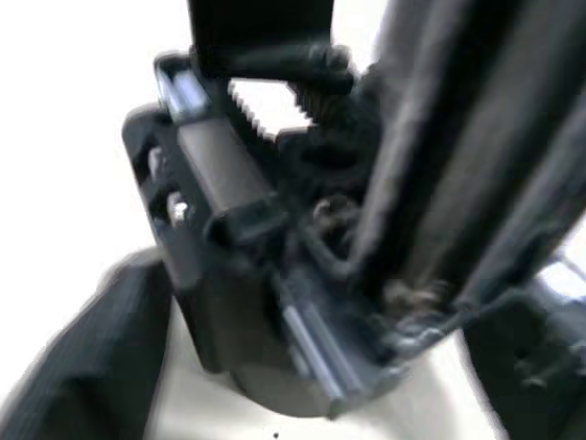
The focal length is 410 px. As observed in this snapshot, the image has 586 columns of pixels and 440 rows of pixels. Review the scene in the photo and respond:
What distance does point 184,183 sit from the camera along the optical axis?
0.064 metres

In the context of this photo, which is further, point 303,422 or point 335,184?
point 303,422

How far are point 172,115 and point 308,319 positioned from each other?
0.141 feet

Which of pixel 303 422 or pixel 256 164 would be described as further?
pixel 303 422

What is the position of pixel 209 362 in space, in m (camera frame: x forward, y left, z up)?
(0.070, 0.014, -0.024)

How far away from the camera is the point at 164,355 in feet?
0.253

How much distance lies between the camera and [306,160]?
6.6cm

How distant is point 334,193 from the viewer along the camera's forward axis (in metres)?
0.066

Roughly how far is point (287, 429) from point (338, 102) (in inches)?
2.90

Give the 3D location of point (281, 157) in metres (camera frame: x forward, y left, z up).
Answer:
(0.065, 0.002, 0.010)

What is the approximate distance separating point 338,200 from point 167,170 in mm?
29

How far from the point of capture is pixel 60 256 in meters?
0.124

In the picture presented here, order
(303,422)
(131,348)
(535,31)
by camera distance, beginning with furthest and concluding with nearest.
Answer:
(303,422) → (131,348) → (535,31)

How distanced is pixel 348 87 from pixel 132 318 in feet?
0.176

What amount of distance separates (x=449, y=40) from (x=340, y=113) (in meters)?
0.029

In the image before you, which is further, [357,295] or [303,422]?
[303,422]

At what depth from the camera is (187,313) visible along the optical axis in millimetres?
66

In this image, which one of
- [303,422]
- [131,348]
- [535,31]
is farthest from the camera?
[303,422]

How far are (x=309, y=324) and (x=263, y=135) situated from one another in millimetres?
31

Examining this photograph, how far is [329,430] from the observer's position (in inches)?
3.85

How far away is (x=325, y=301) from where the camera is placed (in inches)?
2.46

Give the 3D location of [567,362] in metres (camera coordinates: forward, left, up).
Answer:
(0.057, -0.038, -0.020)

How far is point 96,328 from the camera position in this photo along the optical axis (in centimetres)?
6.1
